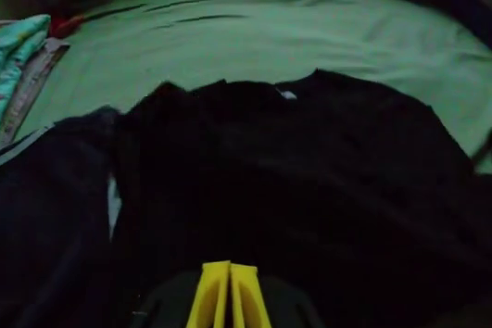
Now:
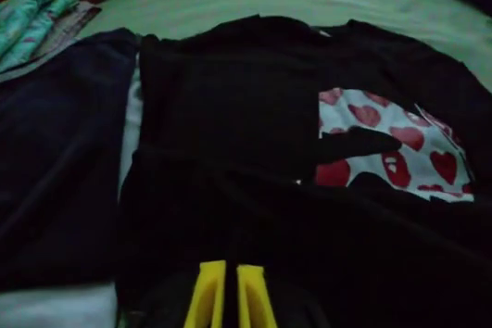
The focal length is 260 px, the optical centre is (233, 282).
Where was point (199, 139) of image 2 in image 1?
[176, 237]
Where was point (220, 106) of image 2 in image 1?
[192, 198]
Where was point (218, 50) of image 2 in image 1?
[186, 124]
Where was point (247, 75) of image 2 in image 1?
[215, 157]
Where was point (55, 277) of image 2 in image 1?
out of view
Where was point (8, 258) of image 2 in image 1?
out of view
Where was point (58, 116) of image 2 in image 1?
[46, 221]
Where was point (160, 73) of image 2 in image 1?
[133, 165]
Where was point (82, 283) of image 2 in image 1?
out of view
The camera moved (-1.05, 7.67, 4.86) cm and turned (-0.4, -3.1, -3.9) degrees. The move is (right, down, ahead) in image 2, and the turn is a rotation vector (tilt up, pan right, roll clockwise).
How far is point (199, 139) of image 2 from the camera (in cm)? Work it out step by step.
Same point in image 1: (176, 237)
Lens distortion: too large to triangulate
Depth ≈ 21.1 cm
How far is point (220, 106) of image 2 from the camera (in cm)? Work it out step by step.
Same point in image 1: (192, 198)
Lens distortion: too large to triangulate
Depth ≈ 21.8 cm
